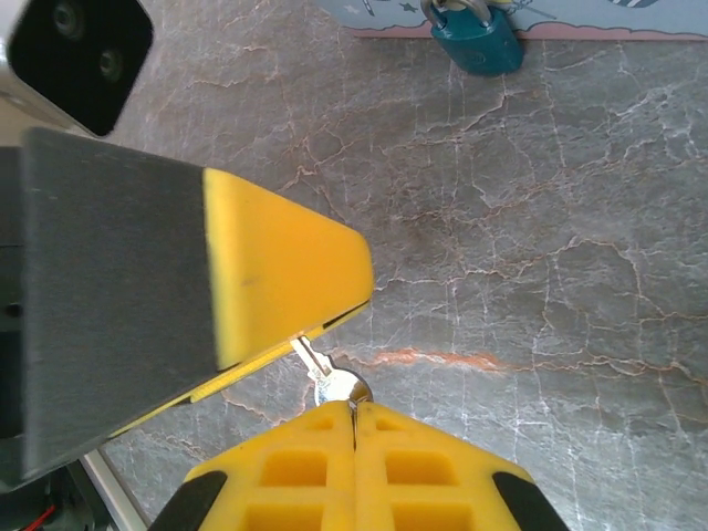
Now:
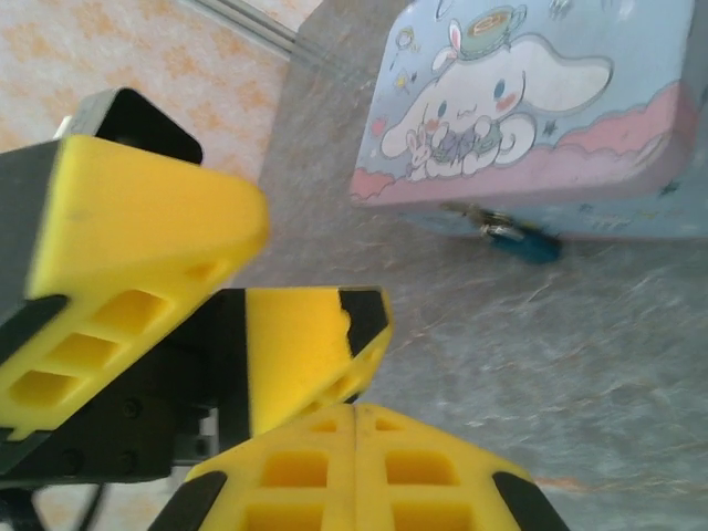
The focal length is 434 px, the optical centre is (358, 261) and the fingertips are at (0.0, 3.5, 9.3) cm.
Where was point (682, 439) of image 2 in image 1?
[644, 313]
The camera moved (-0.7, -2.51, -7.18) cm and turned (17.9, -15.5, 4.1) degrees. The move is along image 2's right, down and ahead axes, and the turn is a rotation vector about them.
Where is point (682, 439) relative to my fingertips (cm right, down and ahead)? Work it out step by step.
Same point in image 1: (644, 313)
Lens distortion: small
Without the rotation = (644, 313) rotated by (-17.9, 15.5, -4.1) degrees = (913, 465)
Parallax in x = 913 - 682 = 231 px
Pixels from centre = 913 - 358 = 555 px
Depth = (focal length × move right - pixels from centre × move ahead) / parallax = (434 × (-0.7) - 555 × (-7.18)) / 231 = (-303.8 - (-3984.9)) / 231 = 3681.1 / 231 = 15.9 cm
Right of the camera ≈ 12.0 cm
Down from the camera ≈ 6.6 cm
From the fingertips = (right, down, depth) - fingertips = (12.0, 6.6, 15.9) - (0.0, 3.5, 9.3) = (12.0, 3.1, 6.6) cm
Would closing now pinch that exact spot? no
